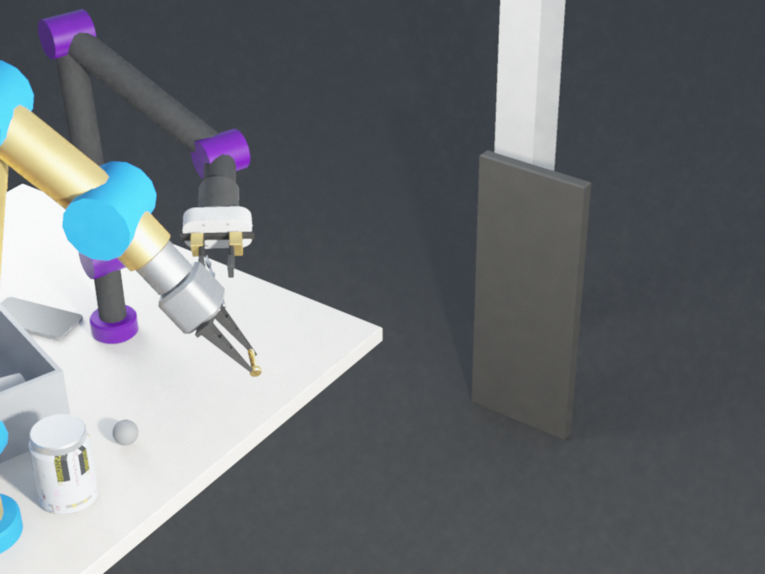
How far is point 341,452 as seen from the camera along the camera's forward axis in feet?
11.486

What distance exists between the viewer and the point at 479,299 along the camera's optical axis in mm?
3473

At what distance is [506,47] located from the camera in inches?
134.82

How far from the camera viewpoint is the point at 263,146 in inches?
190.80

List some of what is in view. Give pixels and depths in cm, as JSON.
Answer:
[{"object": "jar", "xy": [63, 464], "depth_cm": 200.8}, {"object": "ball", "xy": [125, 432], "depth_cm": 216.9}]

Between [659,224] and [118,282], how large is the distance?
2.404 m

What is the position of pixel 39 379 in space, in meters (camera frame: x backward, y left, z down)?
(-2.138, 0.517, 0.139)

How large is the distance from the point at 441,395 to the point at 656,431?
0.553m

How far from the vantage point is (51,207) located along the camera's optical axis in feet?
9.199

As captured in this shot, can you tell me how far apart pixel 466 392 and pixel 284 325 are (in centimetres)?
131.4

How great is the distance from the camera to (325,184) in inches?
181.97

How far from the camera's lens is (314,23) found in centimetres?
571.9

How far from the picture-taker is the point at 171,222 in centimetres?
443.0

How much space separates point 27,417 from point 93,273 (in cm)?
29.2

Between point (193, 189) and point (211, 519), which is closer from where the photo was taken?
point (211, 519)

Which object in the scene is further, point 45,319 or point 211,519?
point 211,519

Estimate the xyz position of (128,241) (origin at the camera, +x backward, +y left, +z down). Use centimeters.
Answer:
(-164.4, 29.4, -5.2)

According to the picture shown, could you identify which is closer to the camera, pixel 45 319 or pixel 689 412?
pixel 45 319
